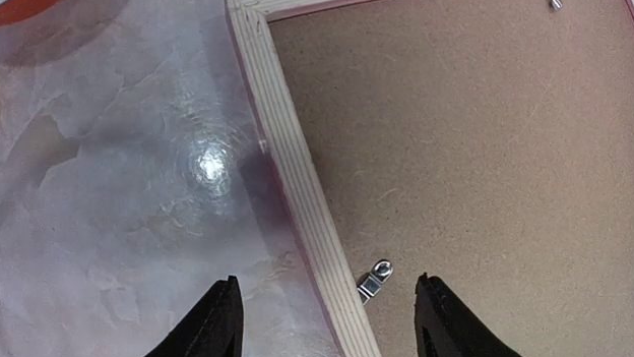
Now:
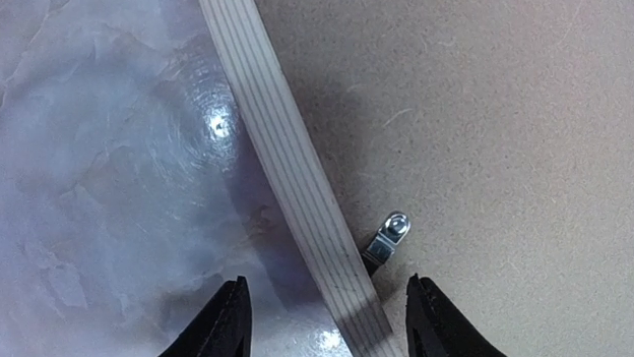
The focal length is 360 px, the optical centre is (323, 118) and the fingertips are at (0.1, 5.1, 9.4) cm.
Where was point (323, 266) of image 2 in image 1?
[331, 293]
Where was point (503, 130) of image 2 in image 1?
[465, 204]
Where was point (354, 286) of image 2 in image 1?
[351, 309]
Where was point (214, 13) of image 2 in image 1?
[268, 118]
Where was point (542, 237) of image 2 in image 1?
[493, 283]
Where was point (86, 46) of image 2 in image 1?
[157, 120]
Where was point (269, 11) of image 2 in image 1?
[303, 114]
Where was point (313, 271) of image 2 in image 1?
[322, 296]
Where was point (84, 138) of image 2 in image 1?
[152, 192]
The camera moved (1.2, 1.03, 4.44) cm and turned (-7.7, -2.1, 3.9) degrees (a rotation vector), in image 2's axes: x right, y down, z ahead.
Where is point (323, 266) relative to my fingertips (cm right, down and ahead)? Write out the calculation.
Same point in image 1: (331, 293)
Lens distortion: too large to triangulate
Estimated depth ≈ 9.1 cm
Right of the camera ≈ 0.0 cm
Down from the camera ≈ 4.0 cm
Offset = (right, down, depth) - fingertips = (0.0, 4.0, 9.1) - (0.1, 5.1, 9.4) = (-0.1, -1.1, -0.3) cm
Between the fingers? maybe
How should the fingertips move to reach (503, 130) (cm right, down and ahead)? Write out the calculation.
Same point in image 1: (465, 204)
Lens distortion: too large to triangulate
Estimated depth ≈ 11.3 cm
Right of the camera ≈ 6.2 cm
Down from the camera ≈ 0.4 cm
Offset = (right, down, depth) - fingertips = (6.2, 0.4, 11.3) - (0.1, 5.1, 9.4) = (6.1, -4.7, 1.9) cm
Between the fingers? no
